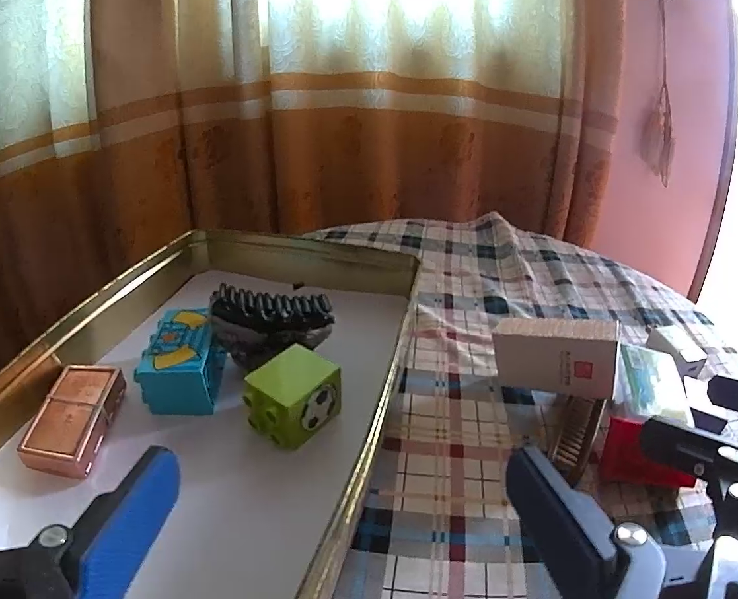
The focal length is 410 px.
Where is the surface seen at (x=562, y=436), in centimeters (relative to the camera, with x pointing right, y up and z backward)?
(10.6, -7.1, -19.1)

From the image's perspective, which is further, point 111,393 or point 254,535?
point 111,393

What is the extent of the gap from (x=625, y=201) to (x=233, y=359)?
928 mm

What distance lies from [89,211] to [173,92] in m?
0.32

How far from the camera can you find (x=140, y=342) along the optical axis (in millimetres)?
251

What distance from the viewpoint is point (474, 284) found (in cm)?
36.6

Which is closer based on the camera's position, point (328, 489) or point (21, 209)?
point (328, 489)

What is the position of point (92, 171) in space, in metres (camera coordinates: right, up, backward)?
(-0.554, 0.278, -0.654)

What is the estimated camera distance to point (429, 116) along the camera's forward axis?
64.7cm

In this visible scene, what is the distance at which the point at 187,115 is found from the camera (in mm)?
633

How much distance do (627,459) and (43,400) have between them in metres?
0.33

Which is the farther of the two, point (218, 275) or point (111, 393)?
point (218, 275)

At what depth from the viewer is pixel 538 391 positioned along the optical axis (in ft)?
0.75

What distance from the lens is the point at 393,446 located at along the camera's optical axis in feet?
0.68

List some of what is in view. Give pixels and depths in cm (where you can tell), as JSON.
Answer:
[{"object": "gold tin tray", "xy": [376, 407]}, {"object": "black hair clip", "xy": [274, 321], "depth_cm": 21.5}, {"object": "green block", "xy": [294, 397], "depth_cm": 17.7}, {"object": "copper box", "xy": [73, 420], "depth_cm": 16.2}, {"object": "blue block", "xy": [182, 370], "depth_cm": 18.6}]

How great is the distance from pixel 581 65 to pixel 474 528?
0.70m

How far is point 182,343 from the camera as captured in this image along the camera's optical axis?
0.673 feet

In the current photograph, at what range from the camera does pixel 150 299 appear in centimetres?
27.8
